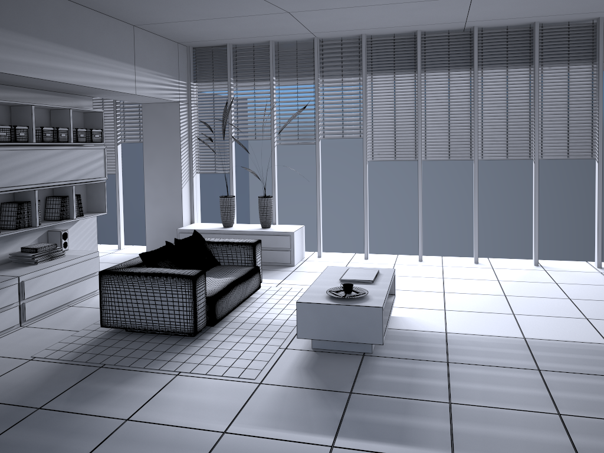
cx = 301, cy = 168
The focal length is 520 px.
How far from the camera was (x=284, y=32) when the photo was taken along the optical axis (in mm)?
6832

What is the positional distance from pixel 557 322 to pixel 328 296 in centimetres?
208

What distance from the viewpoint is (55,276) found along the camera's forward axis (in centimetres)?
502

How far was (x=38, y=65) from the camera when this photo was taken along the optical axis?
4775mm

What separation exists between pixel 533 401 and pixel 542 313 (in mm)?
1803

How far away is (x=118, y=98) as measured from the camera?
22.0 feet

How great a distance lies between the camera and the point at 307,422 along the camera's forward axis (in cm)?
295

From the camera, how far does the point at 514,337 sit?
417 centimetres

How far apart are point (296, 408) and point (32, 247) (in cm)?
339

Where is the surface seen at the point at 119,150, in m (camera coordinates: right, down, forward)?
(-2.84, -0.29, 8.08)

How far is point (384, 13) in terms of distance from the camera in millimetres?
5908

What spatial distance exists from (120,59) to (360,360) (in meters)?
4.30

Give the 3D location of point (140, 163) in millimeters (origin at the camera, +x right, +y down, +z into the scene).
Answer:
(-4637, -160, 14888)

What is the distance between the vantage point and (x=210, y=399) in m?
3.23

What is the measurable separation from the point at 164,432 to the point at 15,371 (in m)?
1.52

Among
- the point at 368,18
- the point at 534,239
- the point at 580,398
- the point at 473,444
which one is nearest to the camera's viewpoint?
the point at 473,444

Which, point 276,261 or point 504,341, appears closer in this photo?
point 504,341

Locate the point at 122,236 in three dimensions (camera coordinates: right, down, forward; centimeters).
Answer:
(-281, 106, 814)

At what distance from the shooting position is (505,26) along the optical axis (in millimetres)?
6707

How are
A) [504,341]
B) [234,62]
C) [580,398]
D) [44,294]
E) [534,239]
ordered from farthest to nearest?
[234,62] > [534,239] > [44,294] > [504,341] > [580,398]

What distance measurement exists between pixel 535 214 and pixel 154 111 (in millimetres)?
5343

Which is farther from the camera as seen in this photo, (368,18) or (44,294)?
(368,18)

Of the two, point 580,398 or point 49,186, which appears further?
point 49,186
